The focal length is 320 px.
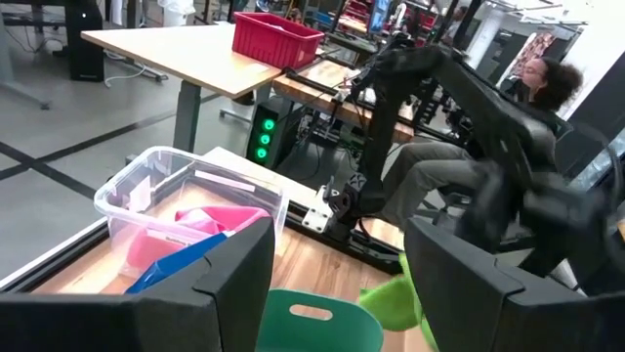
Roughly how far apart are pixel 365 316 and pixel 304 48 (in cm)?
177.3

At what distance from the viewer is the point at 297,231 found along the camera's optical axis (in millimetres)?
711

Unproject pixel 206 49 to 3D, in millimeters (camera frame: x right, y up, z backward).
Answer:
(-611, 731, -1781)

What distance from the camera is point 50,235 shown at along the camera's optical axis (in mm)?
1475

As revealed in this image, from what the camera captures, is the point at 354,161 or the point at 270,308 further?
the point at 354,161

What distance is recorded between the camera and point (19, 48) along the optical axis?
2.96 meters

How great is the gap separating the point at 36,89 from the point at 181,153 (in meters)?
2.82

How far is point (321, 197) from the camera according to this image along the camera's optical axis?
32.23 inches

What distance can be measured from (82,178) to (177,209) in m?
1.63

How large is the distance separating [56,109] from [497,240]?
2989 mm

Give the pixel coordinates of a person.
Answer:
(547, 79)

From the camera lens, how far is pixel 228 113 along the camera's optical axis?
10.525ft

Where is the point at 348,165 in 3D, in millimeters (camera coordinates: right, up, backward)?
(303, 118, -2862)

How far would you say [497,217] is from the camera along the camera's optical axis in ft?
1.28

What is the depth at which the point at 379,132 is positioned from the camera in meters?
0.60

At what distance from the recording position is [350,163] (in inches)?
114.89

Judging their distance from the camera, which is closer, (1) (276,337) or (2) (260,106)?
(1) (276,337)

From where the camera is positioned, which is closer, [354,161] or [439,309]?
[439,309]
